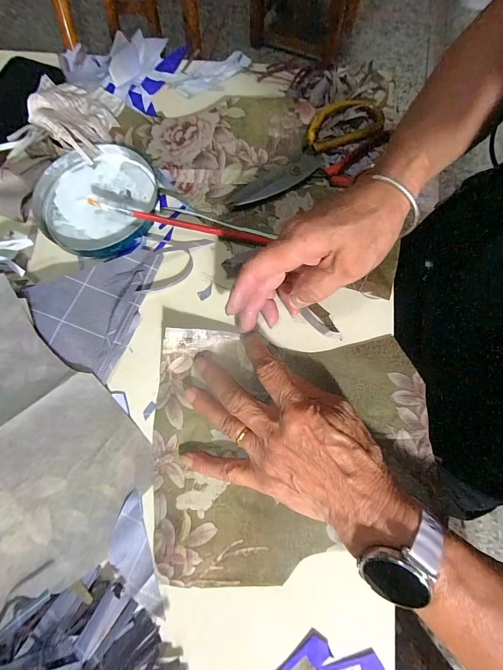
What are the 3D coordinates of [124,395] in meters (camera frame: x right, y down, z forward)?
(-0.115, 0.055, 0.277)

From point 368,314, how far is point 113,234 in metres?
0.272

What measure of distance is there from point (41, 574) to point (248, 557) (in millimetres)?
158

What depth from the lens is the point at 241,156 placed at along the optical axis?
0.335 m

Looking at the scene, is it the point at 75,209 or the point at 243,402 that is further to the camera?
the point at 75,209

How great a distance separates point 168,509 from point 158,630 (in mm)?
80

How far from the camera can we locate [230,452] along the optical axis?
26.1cm

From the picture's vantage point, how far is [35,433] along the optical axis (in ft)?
0.839

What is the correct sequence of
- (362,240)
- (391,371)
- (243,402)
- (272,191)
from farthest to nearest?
(272,191) → (391,371) → (243,402) → (362,240)

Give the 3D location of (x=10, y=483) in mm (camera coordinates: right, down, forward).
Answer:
(-191, 118, 241)

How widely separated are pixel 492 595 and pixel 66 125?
0.525 m

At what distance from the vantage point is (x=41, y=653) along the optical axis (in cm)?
21.3

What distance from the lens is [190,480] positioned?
25.7 centimetres

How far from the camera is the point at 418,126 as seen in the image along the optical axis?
224 millimetres

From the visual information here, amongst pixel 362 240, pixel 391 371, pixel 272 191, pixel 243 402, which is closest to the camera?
pixel 362 240

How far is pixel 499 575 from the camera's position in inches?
7.30

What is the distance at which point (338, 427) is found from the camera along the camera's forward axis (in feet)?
0.725

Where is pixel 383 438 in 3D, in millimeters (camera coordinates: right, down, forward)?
(113, 88, 260)

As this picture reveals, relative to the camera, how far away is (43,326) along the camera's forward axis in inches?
10.87

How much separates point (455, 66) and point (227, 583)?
1.426 feet

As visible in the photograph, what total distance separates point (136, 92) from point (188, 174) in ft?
0.484

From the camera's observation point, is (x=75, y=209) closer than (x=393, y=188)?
No
